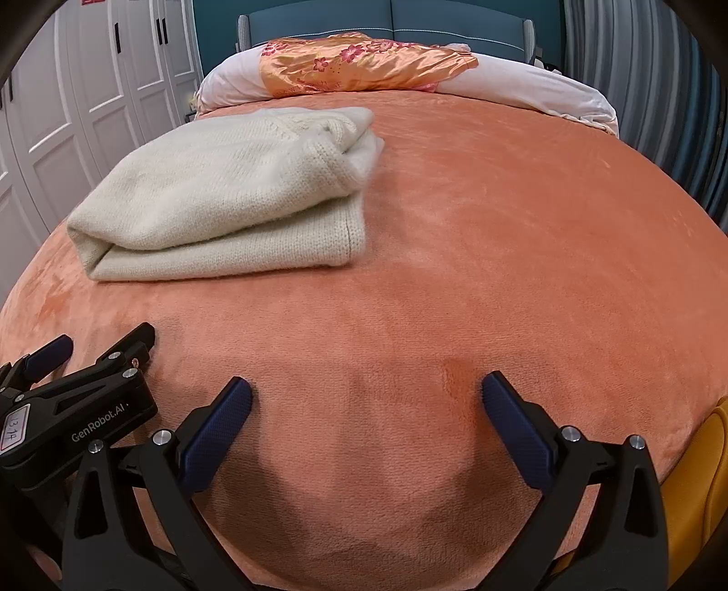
the spot at [483, 276] camera range (cm) = 14.2
depth at the spot at [234, 428] (cm) = 8.5
depth of the spot at [474, 293] (cm) = 13.4
the spot at [583, 251] camera depth (cm) = 15.5
lens-to-spot at [584, 287] distance (cm) = 13.2
depth separation the spot at [493, 338] to the spot at [584, 235] (cm) = 5.2
Distance (the spot at [493, 338], the spot at [234, 428]) (cm) = 11.3
